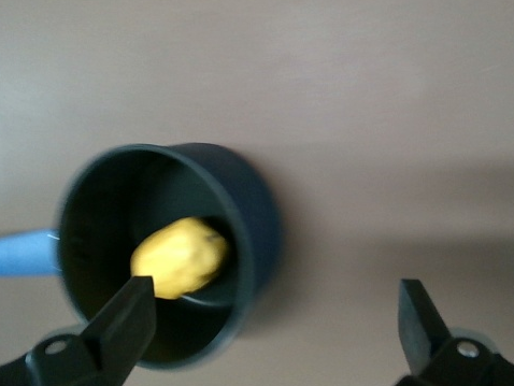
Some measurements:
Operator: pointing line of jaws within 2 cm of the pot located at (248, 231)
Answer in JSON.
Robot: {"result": false}
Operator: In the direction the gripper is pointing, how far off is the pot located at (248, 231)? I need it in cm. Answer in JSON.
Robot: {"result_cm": 12.5}
